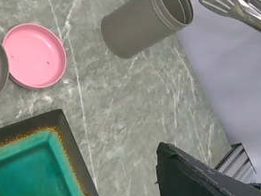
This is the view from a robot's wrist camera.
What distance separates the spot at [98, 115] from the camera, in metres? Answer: 0.667 m
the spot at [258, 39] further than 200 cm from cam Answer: no
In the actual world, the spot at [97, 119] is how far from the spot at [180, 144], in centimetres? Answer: 24.7 cm
